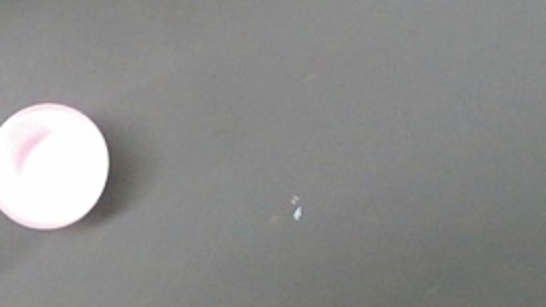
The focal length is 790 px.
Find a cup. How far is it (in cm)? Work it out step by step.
Position in the image: (45, 166)
Edges: (46, 104), (46, 229)
Apparent span = 229 − 104 = 125 px
True span ≈ 8.3 cm
Distance = focal length × true span / apparent span = 790 × 8.3 / 125 = 52.5 cm
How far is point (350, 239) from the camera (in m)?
0.619
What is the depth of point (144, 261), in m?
0.599
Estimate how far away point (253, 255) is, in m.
0.609
